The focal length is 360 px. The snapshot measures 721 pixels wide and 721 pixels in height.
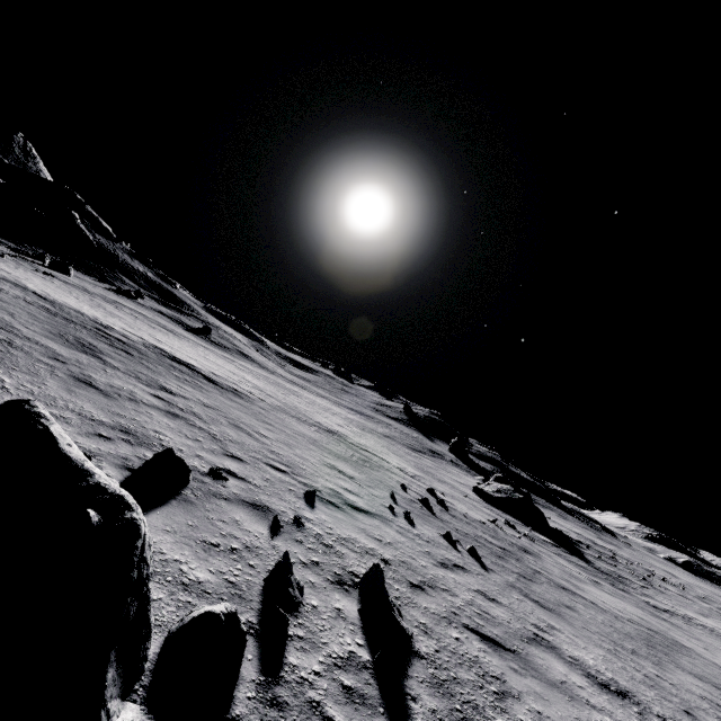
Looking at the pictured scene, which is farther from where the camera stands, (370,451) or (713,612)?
(713,612)

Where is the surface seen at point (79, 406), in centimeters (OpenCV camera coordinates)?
(-508, 82, 652)

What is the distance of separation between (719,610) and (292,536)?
141 ft

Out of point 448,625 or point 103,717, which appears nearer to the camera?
point 103,717

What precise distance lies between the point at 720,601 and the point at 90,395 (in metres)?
59.7

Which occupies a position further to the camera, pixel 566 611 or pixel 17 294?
pixel 17 294

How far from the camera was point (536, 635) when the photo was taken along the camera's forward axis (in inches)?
268

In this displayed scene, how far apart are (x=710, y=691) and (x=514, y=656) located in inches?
300

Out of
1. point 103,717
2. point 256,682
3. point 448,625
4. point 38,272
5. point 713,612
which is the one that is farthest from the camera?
point 713,612

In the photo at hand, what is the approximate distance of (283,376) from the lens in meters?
55.4

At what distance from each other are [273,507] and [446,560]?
4628mm

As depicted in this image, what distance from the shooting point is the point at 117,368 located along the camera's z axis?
10.4 metres

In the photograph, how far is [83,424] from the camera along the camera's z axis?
5.91 meters

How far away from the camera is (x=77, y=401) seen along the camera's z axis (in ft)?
21.9

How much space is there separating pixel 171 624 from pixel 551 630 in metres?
7.84

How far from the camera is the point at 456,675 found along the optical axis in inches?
172

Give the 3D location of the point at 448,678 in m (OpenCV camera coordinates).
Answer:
(1.04, 3.73, 4.23)

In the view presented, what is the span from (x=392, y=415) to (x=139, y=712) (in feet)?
252

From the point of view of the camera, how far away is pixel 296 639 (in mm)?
3625

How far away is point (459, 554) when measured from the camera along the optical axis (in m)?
9.46

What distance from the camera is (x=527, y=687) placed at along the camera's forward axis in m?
4.89

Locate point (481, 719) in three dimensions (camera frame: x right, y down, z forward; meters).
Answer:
(1.29, 3.82, 3.84)

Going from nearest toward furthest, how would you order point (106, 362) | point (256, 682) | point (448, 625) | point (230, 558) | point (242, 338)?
1. point (256, 682)
2. point (230, 558)
3. point (448, 625)
4. point (106, 362)
5. point (242, 338)
